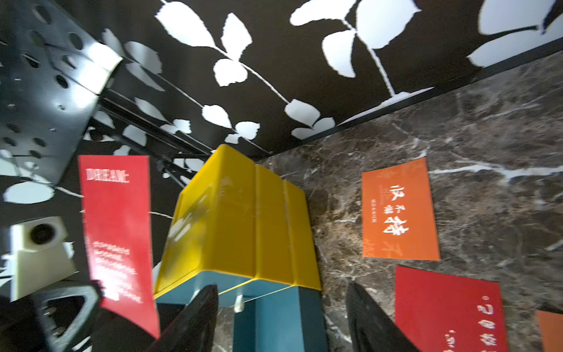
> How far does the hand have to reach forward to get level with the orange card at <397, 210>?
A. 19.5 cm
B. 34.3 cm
A.
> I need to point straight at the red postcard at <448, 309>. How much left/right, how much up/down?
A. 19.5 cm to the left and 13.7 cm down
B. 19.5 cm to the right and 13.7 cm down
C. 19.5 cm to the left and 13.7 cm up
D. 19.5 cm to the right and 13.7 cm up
B.
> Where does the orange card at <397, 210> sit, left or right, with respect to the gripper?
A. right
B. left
A.
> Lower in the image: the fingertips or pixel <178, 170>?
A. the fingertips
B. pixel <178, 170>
A.
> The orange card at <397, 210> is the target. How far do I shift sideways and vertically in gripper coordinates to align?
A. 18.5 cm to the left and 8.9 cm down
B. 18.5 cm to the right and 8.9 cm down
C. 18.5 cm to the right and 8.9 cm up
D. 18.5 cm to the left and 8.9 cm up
B.
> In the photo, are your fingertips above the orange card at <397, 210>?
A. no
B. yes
A.
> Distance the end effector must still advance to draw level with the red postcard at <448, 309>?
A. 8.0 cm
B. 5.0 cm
A.
